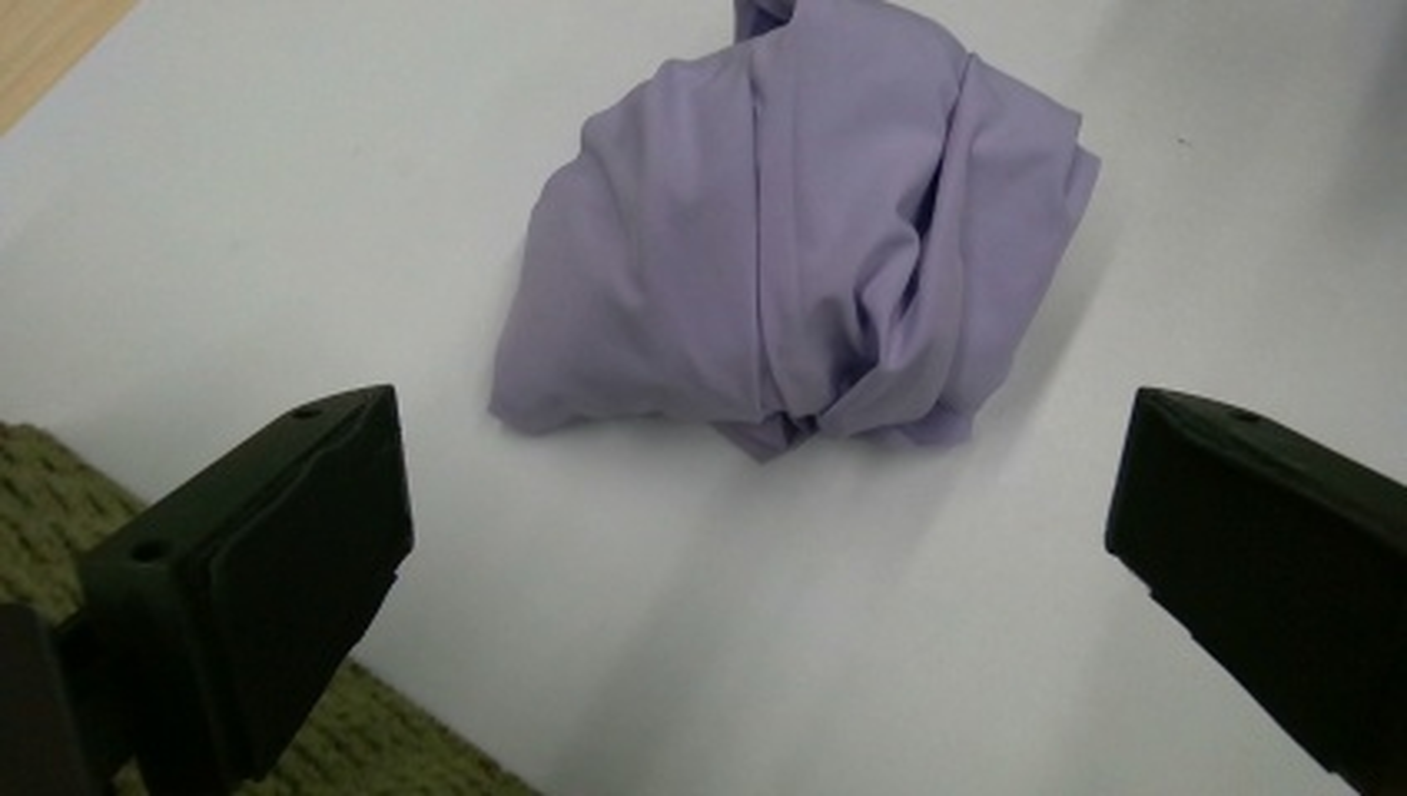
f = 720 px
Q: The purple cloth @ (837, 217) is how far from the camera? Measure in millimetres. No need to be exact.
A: In this image, the depth of the purple cloth @ (837, 217) is roughly 161 mm.
